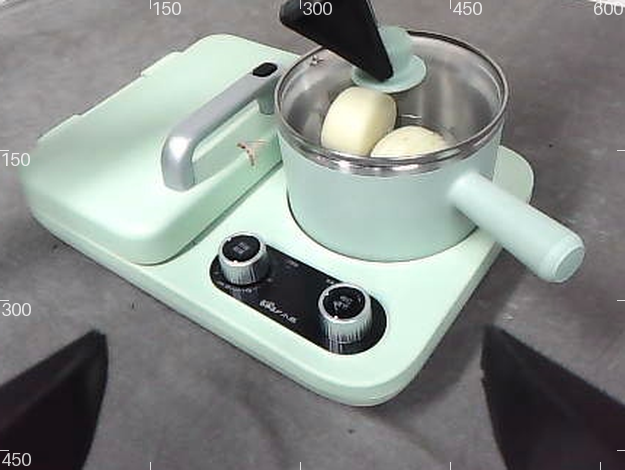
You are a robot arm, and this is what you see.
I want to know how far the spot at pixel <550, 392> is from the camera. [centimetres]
9.7 cm.
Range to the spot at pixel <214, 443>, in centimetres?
43.4 cm.
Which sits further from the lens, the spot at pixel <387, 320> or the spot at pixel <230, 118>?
The spot at pixel <230, 118>.
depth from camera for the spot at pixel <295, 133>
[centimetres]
41.7 cm.
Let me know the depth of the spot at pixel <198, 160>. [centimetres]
47.9 cm.
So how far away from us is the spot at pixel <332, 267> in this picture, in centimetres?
46.0 cm.
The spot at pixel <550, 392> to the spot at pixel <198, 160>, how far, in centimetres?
40.7 cm.
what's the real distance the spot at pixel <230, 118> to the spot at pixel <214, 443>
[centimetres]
23.7 cm.
